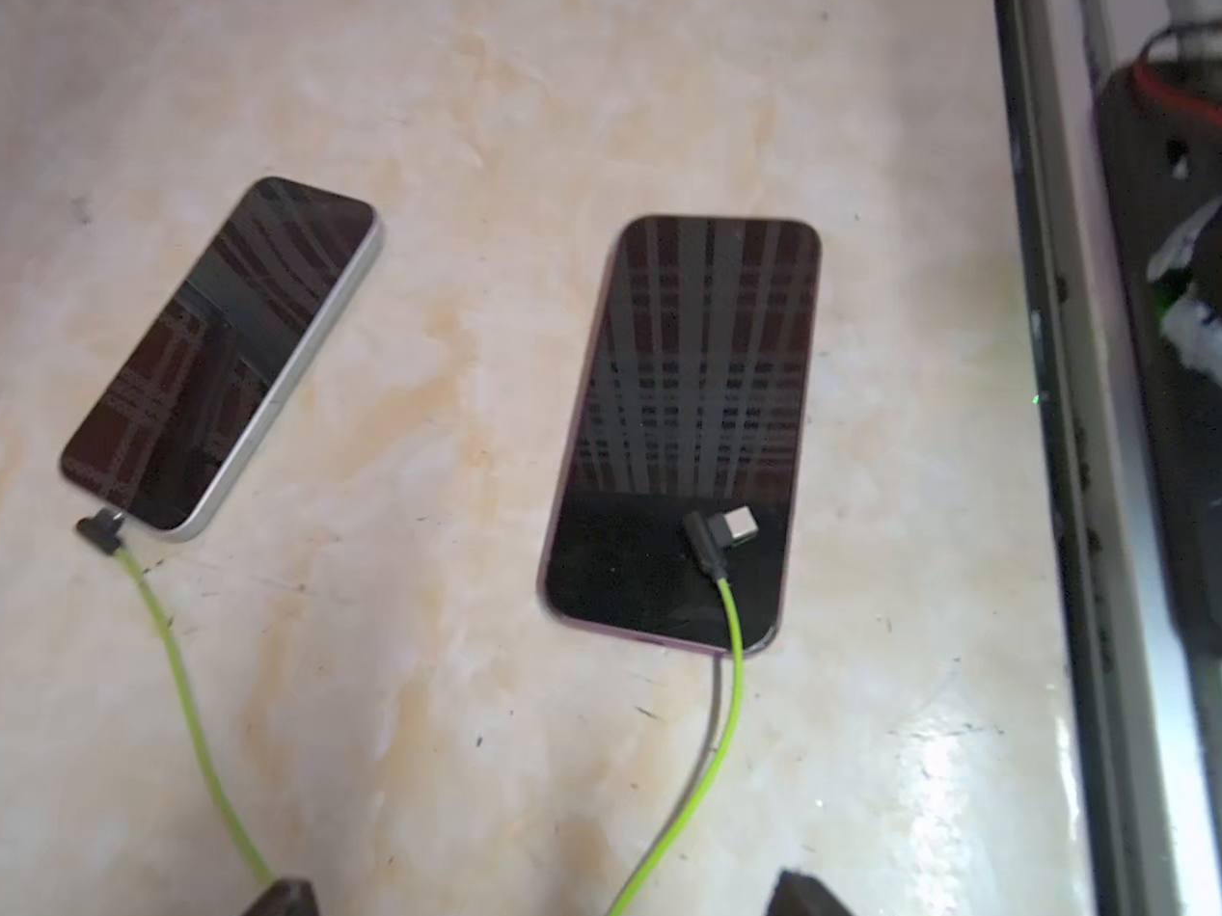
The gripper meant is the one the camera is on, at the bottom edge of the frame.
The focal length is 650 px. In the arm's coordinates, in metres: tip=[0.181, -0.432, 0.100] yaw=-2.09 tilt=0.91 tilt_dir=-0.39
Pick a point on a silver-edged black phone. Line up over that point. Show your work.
Silver-edged black phone: at (224, 355)
Where the gripper would land: (594, 891)
Offset right in the picture ≈ -0.136 m
Offset up in the picture ≈ 0.174 m
Picture right, in the arm's axes = (cos(yaw), sin(yaw)) = (cos(-2.09), sin(-2.09)) = (-0.496, -0.868)
Picture up, in the arm's axes = (-sin(yaw), cos(yaw)) = (0.868, -0.496)
Move = offset right × picture right + offset up × picture up = -0.136 × (-0.496, -0.868) + 0.174 × (0.868, -0.496) = (0.218, 0.032) m
Target = tip + move = (0.181, -0.432) + (0.218, 0.032) = (0.399, -0.400) m
Distance to move = √(0.218² + 0.032²) = 0.220 m
Already lined up (within 0.02 m)? 0.220 ≥ 0.02, so no
